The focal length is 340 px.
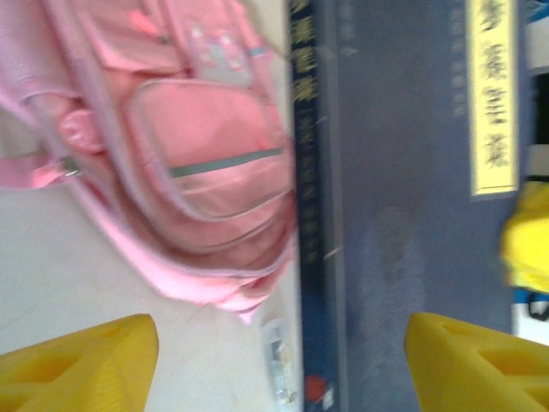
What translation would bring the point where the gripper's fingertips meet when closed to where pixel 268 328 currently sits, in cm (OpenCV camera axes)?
(-1.2, 13.3, 36.1)

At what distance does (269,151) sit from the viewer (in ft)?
1.449

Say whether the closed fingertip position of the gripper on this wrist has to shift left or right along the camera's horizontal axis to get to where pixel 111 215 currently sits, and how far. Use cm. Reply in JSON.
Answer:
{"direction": "left", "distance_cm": 12.8}

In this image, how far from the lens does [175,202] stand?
295 mm

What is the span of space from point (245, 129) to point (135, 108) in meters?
0.160

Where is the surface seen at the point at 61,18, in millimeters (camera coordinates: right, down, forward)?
(-166, -144, 259)

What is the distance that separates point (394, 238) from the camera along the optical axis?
11.5 centimetres

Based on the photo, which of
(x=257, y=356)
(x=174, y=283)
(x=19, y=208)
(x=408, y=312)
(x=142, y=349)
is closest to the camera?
(x=142, y=349)

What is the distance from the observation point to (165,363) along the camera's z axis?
1.009ft

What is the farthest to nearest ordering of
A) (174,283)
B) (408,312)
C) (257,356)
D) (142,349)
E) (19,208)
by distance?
(257,356)
(174,283)
(19,208)
(408,312)
(142,349)

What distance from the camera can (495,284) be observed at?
0.141 m

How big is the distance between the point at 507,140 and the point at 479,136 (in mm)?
18

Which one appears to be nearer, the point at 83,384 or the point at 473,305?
the point at 83,384

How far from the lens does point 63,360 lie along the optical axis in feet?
0.238

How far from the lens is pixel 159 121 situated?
0.982 ft

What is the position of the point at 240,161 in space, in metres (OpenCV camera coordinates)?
(-0.039, -0.047, 0.375)

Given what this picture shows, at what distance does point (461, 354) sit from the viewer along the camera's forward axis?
0.067 metres

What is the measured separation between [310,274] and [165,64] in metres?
0.306

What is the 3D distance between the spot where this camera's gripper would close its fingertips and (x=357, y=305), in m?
0.030

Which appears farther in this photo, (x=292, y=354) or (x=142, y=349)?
(x=292, y=354)

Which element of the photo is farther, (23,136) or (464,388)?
(23,136)

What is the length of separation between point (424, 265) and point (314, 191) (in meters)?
0.053

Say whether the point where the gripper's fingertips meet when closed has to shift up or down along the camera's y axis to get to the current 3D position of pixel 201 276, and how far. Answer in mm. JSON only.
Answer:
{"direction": "down", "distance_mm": 31}

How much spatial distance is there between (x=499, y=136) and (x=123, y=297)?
29.0 cm

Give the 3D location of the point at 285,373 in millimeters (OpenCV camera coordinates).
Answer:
(13, 218, 431)

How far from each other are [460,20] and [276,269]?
12.22 inches

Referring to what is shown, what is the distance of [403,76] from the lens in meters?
0.115
